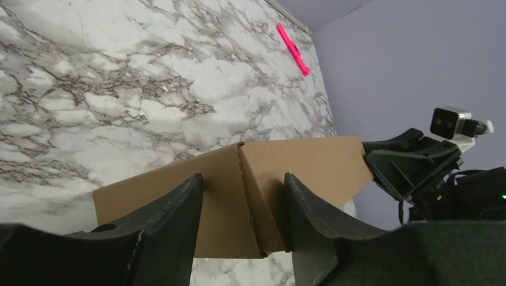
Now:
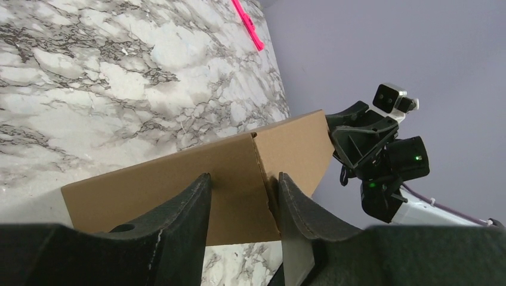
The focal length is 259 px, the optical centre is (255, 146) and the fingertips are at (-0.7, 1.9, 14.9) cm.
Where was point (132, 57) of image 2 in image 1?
[172, 93]
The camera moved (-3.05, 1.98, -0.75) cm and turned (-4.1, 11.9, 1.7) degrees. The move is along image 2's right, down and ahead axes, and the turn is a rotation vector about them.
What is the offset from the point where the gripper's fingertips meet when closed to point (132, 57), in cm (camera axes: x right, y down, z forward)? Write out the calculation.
Same point in image 1: (172, 93)
Lens distortion: small
With the camera's turn undone = (172, 93) rotated by (4.1, -11.9, -1.7) degrees = (103, 71)
Parallax in x = 103 - 132 = -29 px
Pixels from centre = 103 - 255 = -152 px
Depth = (focal length · move right - pixels from centre · move ahead) / parallax = (259 · (-3.05) - (-152) · (-0.75)) / (-29) = (-789.95 - 114) / (-29) = -903.95 / (-29) = 31.2 cm
Right of the camera = (x - centre x) · depth / focal length = (132 - 255) · 31.2 / 259 = -14.8 cm
Down from the camera = (y - centre y) · depth / focal length = (57 - 146) · 31.2 / 259 = -10.7 cm
From the fingertips = (right, down, depth) - fingertips = (-14.8, -10.7, 31.2) - (-0.7, 1.9, 14.9) = (-14.1, -12.6, 16.3) cm
Would the fingertips close on that exact spot? no
